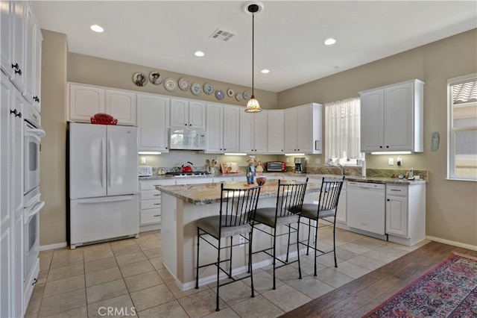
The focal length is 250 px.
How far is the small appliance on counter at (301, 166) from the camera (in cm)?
595.3
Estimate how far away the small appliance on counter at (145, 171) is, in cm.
456.2
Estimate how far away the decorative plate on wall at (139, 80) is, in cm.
488.3
